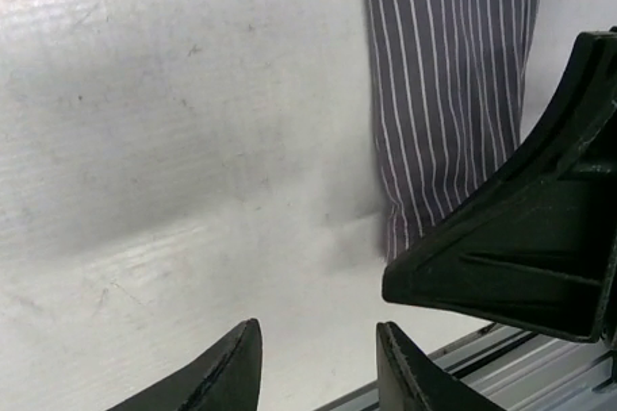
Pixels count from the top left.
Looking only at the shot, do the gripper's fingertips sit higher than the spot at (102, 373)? Yes
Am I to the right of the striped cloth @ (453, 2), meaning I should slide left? No
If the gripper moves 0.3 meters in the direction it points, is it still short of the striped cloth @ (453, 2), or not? No
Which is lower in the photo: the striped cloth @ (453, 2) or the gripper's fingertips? The gripper's fingertips
